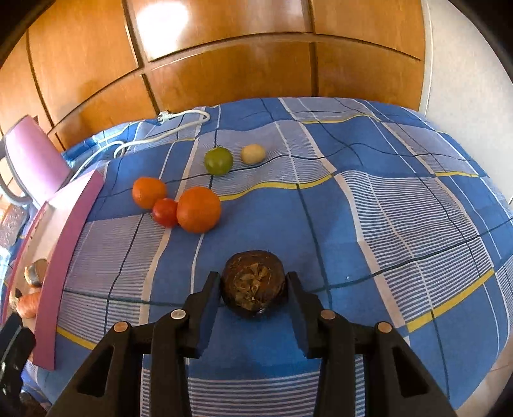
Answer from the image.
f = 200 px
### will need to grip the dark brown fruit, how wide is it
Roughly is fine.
Approximately 4 centimeters

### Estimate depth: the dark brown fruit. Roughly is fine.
Approximately 10 centimeters

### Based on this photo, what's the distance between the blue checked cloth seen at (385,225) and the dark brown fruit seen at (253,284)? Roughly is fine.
Approximately 12 centimeters

